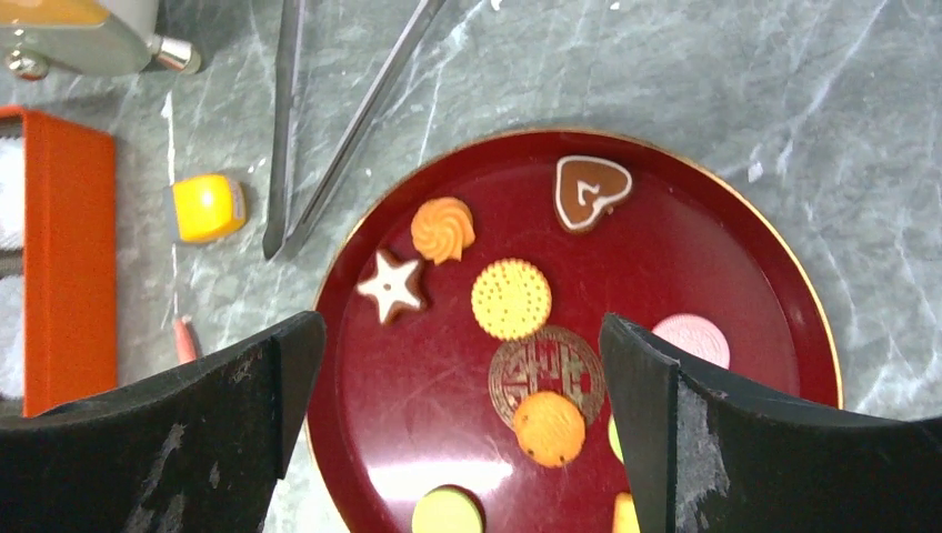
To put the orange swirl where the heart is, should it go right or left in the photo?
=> right
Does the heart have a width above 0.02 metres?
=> Yes.
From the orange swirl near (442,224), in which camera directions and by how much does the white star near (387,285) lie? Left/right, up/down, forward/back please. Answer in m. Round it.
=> 0.04 to the left; 0.04 down; 0.01 forward
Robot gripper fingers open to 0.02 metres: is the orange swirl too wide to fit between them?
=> Yes.
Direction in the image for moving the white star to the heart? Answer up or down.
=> up
